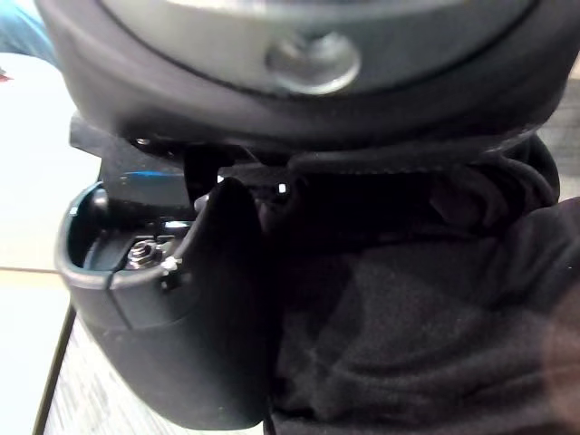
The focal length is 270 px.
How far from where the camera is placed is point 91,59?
0.150 ft

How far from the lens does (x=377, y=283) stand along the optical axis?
0.326 ft

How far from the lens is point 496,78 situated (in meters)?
0.049

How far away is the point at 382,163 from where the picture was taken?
0.230 ft

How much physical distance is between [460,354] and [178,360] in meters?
0.092

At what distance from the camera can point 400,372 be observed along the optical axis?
93 mm

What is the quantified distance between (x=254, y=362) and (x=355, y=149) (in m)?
0.071

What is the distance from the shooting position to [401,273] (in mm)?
101

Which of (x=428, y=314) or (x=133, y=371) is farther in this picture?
(x=428, y=314)

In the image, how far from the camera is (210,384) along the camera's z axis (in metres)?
0.077

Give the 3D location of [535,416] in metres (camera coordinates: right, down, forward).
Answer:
(0.083, 0.068, 0.092)

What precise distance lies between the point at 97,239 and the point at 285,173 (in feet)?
0.190

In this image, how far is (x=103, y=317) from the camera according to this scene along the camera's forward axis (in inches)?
2.38

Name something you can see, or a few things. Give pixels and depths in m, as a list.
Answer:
- dark cloth (426,317): 0.098 m

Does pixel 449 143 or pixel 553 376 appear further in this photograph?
pixel 553 376

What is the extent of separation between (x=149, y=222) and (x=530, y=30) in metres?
0.083

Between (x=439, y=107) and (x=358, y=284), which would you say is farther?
(x=358, y=284)

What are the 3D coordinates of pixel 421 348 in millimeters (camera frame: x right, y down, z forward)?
(44, 44, 96)
